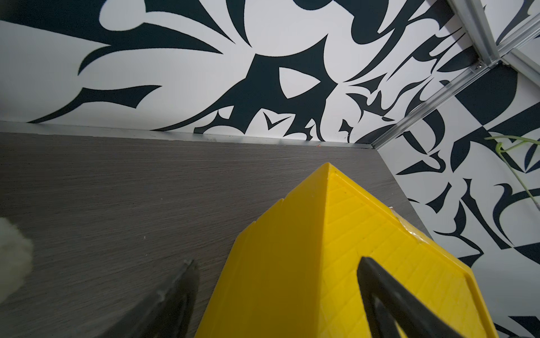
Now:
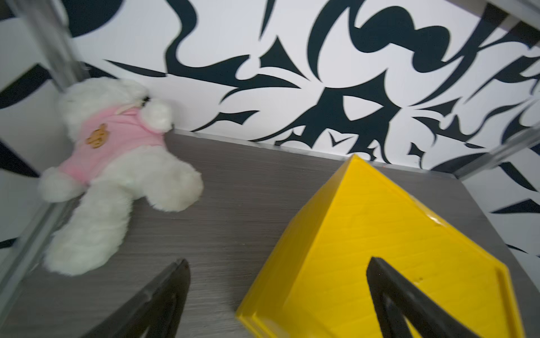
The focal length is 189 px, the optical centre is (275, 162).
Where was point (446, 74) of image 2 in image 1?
[379, 47]
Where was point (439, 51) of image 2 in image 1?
[376, 21]
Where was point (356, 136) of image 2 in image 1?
[293, 116]
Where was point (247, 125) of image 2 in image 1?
[145, 108]
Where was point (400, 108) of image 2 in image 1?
[336, 84]
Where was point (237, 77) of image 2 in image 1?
[104, 25]
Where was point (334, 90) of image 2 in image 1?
[267, 59]
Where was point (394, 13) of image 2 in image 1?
out of view
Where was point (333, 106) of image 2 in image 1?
[267, 81]
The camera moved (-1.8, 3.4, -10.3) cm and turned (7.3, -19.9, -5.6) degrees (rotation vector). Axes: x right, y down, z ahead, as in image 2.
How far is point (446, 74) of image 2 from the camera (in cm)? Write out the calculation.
Match in image 1: (379, 47)
Lens distortion: small, but non-square pixels can throw off triangulation
Depth by eye ≈ 43.6 cm
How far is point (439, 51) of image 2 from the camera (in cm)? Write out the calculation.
Match in image 1: (376, 21)
Lens distortion: small, but non-square pixels can throw off triangulation
Depth by eye ≈ 39.5 cm
